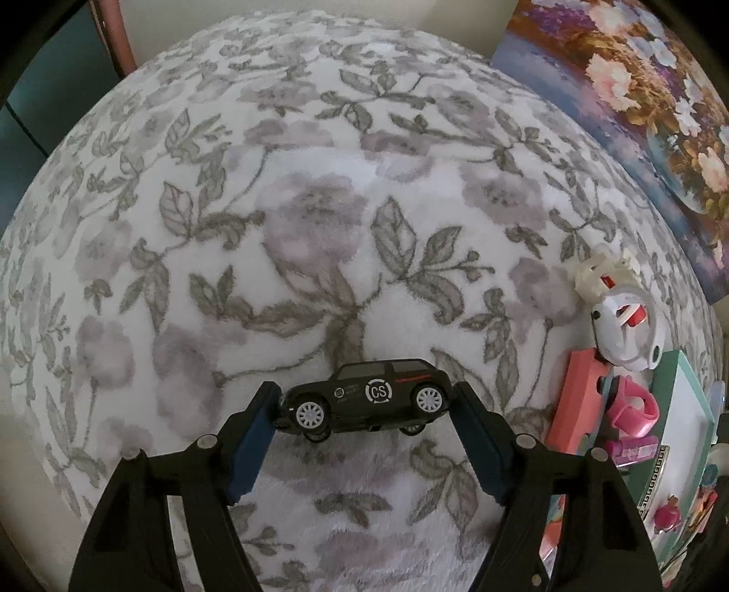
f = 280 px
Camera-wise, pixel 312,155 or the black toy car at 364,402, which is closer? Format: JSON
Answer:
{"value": "black toy car at 364,402"}
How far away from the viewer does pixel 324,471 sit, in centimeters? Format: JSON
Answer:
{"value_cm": 12.4}
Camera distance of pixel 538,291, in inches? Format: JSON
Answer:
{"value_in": 6.2}
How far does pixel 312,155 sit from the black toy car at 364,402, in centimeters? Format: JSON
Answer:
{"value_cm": 15.7}
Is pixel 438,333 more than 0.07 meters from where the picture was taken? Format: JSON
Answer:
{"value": true}
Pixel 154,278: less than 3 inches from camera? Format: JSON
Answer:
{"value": false}
